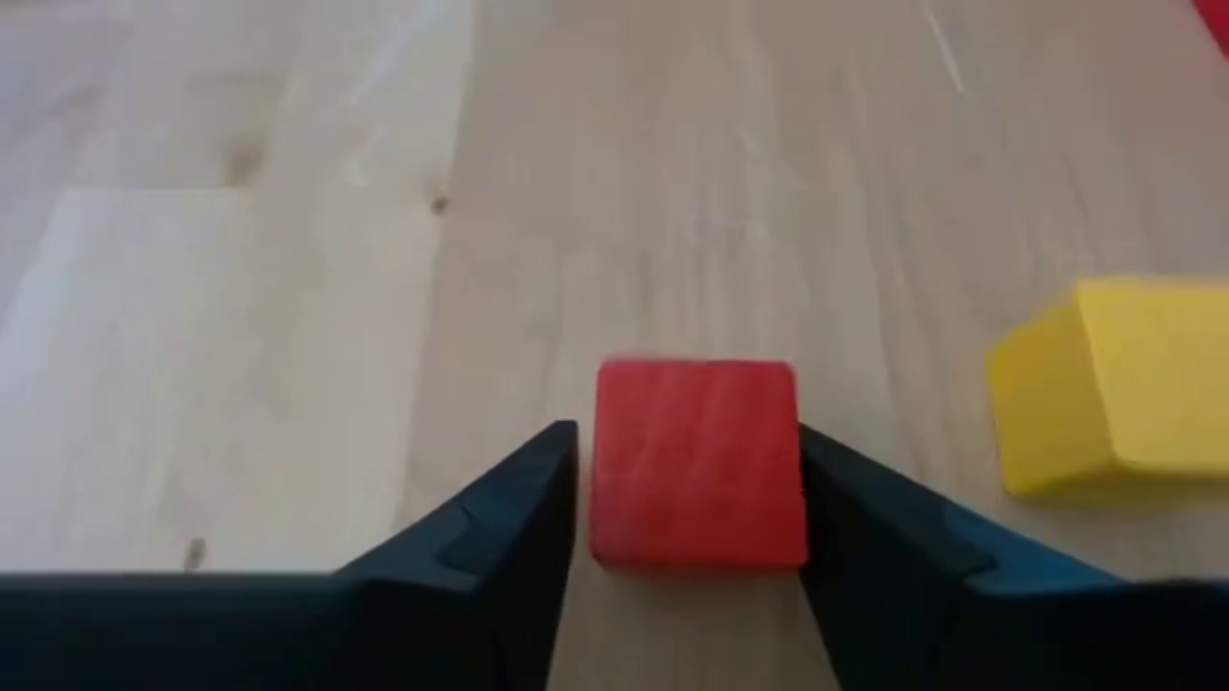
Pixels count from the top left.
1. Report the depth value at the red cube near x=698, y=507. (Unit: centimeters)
It's about 8.6 cm away.
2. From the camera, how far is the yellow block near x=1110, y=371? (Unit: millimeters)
The yellow block near x=1110, y=371 sits about 89 mm away.
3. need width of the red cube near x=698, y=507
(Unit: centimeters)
roughly 2.9 cm
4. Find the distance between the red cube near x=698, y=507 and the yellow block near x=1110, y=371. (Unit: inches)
Straight line: 2.5 in.
